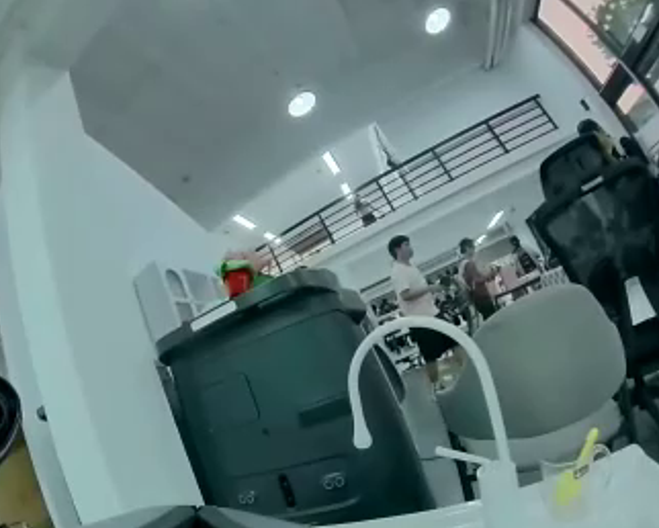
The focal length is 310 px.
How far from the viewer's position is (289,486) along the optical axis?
0.62 metres

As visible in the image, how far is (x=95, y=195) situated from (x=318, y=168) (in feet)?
20.36

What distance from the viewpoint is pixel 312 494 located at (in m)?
0.61

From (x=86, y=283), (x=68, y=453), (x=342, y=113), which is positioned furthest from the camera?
(x=342, y=113)

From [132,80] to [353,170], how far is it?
4521mm

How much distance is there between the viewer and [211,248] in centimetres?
370.5

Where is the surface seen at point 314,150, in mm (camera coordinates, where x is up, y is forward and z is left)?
(2297, 6567, 229)

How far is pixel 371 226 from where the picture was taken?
256.89 inches

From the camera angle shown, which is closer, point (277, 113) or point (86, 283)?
point (86, 283)

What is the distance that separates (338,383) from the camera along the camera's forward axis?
676 mm

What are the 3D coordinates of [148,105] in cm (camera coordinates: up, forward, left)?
(275.7, 441.4, 263.6)

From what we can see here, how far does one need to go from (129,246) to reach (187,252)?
76.6 centimetres

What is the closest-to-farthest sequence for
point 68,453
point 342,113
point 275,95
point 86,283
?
point 68,453, point 86,283, point 275,95, point 342,113

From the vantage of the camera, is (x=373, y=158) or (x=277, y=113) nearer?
(x=277, y=113)

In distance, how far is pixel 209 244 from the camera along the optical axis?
3700 millimetres

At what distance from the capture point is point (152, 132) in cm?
481.3

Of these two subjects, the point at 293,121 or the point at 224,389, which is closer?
the point at 224,389

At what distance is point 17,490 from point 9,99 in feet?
6.05

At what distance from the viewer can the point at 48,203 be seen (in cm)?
60.6

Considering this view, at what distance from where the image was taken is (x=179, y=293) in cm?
211.7

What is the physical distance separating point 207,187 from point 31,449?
6146 mm

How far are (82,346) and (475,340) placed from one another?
823mm

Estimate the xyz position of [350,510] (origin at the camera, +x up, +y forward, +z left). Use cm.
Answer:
(-54.4, 59.2, -9.3)
